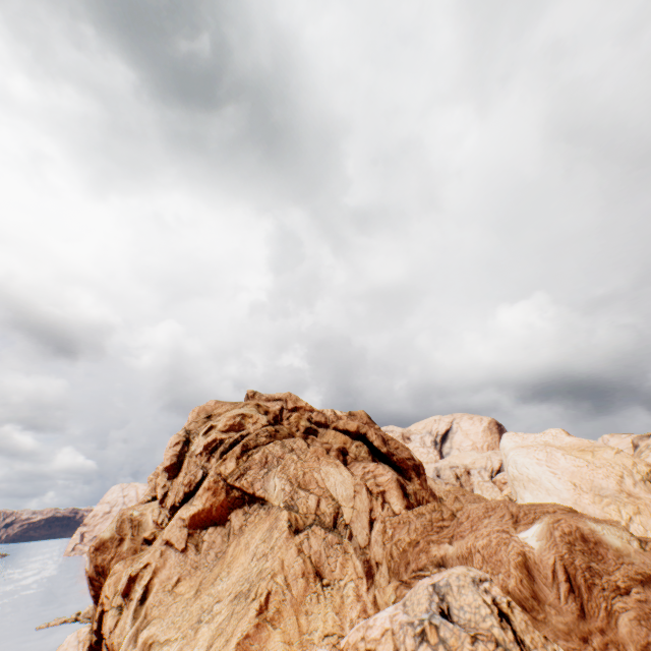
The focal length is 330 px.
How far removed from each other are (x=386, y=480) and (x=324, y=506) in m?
8.56

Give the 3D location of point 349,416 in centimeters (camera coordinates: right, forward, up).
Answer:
(361, 4919, -1376)

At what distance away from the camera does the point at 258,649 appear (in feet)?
63.6

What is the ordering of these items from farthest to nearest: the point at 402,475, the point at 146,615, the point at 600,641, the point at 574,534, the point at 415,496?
the point at 402,475 → the point at 415,496 → the point at 146,615 → the point at 574,534 → the point at 600,641

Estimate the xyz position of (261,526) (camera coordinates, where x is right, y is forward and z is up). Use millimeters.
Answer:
(-5075, 25984, -16037)

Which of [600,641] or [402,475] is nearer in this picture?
[600,641]

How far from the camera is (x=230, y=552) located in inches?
989

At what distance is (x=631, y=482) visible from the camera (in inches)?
1013

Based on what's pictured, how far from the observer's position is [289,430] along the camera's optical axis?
37.0m

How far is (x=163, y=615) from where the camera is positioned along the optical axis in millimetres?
21859

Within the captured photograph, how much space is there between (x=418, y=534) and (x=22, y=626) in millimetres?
102683

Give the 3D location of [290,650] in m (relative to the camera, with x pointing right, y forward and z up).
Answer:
(-2.13, 19.72, -19.69)

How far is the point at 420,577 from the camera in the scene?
900 inches

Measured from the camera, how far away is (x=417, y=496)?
125 ft

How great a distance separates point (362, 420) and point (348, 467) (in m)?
14.5

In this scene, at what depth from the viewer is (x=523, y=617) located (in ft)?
58.9

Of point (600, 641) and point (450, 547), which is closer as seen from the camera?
point (600, 641)

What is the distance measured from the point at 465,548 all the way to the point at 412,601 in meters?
5.18

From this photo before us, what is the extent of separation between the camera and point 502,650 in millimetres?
16188

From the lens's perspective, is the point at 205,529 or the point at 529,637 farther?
the point at 205,529

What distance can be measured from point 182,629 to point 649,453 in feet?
308

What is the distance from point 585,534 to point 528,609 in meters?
5.56

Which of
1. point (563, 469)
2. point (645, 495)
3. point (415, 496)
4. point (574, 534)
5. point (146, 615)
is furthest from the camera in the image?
point (415, 496)
